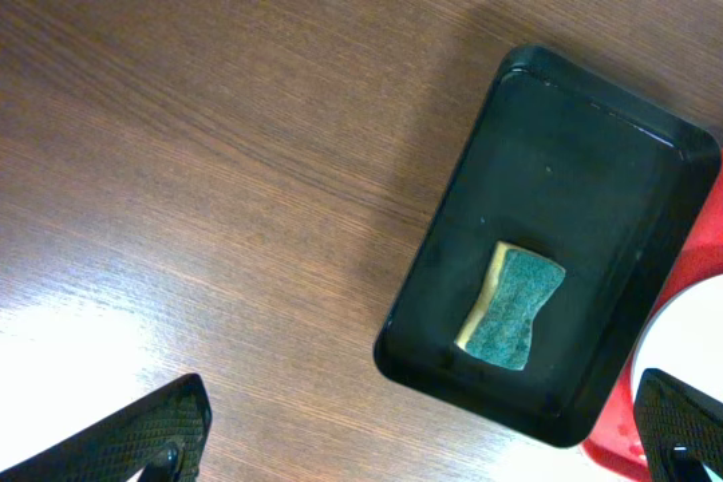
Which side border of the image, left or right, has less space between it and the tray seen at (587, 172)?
Right
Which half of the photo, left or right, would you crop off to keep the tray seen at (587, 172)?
Left
